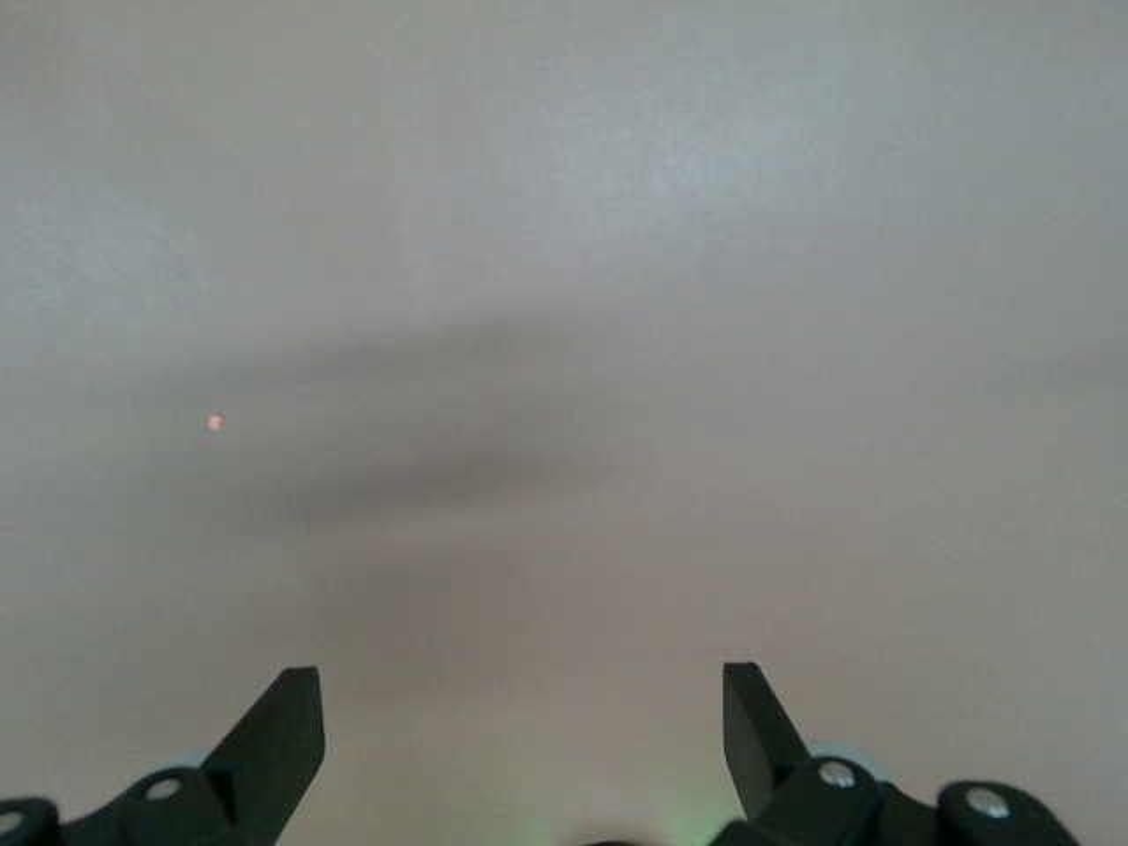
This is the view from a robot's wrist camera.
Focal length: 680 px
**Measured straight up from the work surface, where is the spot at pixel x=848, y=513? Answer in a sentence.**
The spot at pixel x=848, y=513 is 0.0 cm above the work surface.

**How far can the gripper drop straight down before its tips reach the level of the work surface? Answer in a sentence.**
The fingertips are 40.3 cm off the work surface.

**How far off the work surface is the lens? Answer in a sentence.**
The lens's height over the work surface is 54.4 cm.

